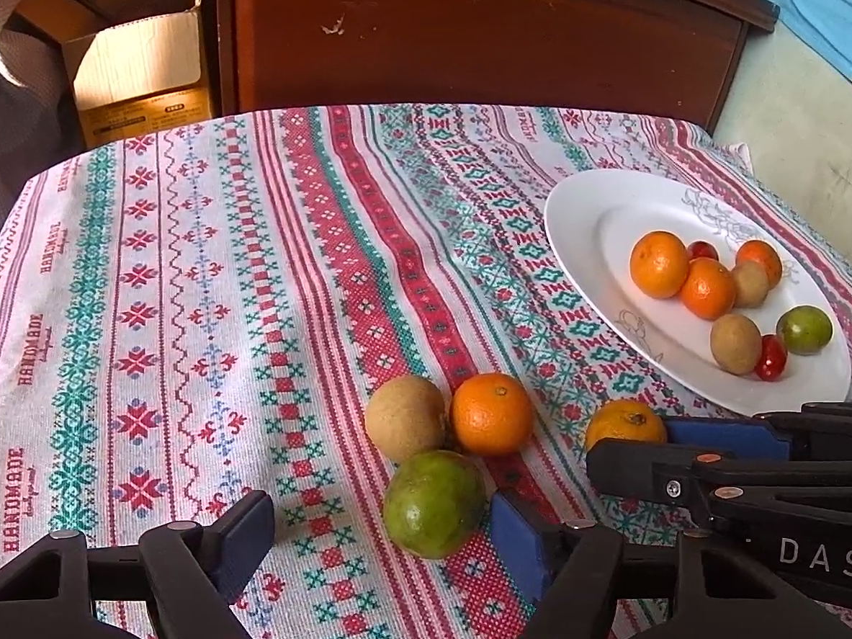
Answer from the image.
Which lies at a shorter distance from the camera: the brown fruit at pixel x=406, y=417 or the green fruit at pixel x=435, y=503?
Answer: green fruit
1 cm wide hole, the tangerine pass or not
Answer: Nope.
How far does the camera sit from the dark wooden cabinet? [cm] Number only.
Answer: 31.1
